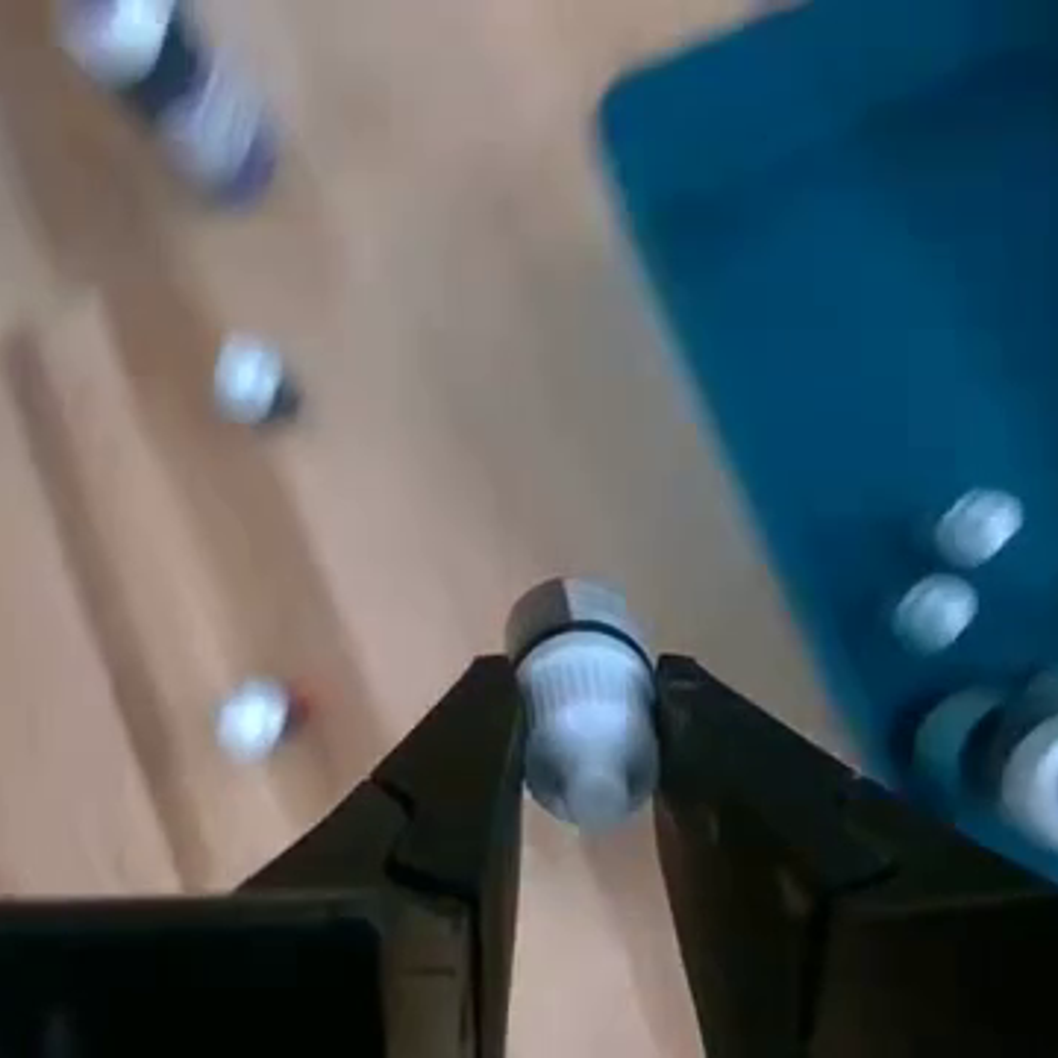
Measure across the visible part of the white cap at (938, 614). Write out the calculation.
Real size ~ 1.9 cm
Edges: (911, 587), (960, 637)
Size in the image = sqrt((960 - 911)**2 + (637 - 587)**2) = 70 px
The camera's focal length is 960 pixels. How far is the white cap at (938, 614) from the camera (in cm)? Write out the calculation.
Distance = focal length * real size / size in the image = 960 * 1.9 / 70 = 26.1 cm
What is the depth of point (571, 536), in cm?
32.6
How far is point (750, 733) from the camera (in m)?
0.083
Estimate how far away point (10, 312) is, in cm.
36.5
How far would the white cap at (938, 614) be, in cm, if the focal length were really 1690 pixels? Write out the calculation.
Distance = focal length * real size / size in the image = 1690 * 1.9 / 70 = 45.9 cm
